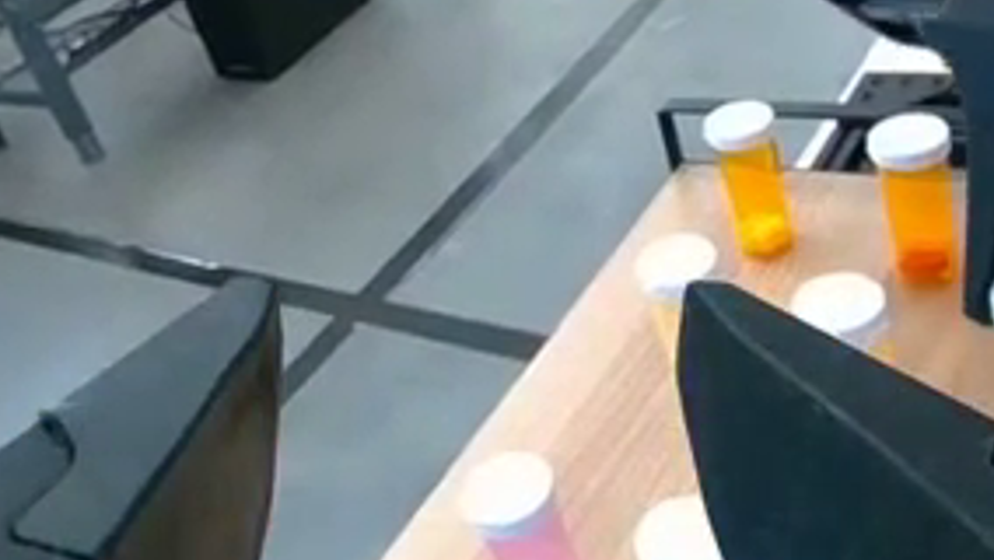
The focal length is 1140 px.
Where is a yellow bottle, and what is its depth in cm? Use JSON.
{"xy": [736, 127], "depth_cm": 44.2}
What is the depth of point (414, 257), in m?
2.40
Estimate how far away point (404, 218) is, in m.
2.55
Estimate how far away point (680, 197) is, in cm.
52.2
